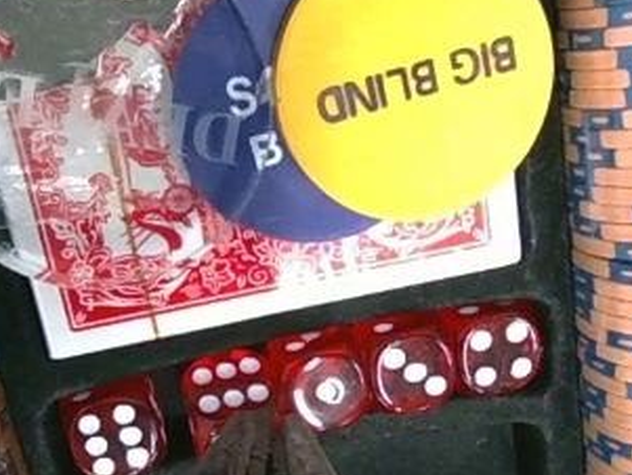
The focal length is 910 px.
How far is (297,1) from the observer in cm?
14.5

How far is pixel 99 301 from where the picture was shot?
15.9 cm

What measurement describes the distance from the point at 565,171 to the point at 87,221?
8.7 cm

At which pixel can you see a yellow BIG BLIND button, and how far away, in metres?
(414, 72), 0.150 metres

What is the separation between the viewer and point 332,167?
0.501 feet

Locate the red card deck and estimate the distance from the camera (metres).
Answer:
(120, 253), 0.156 metres

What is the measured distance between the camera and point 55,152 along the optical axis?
5.84 inches

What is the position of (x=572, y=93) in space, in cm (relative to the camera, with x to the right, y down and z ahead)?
(4.4, -2.4, 16.0)

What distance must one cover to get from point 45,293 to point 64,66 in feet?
0.130

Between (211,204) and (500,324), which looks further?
(500,324)

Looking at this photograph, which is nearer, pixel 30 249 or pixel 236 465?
pixel 236 465

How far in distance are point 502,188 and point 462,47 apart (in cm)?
2.9

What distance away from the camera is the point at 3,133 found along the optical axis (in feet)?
0.479

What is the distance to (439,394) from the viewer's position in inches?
6.93

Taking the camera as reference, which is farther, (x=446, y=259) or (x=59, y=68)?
(x=446, y=259)

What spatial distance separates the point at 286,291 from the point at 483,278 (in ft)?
0.126

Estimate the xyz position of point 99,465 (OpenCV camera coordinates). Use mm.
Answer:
(-41, 43, 167)

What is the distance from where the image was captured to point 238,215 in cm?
15.5

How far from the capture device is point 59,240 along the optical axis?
15.3 cm
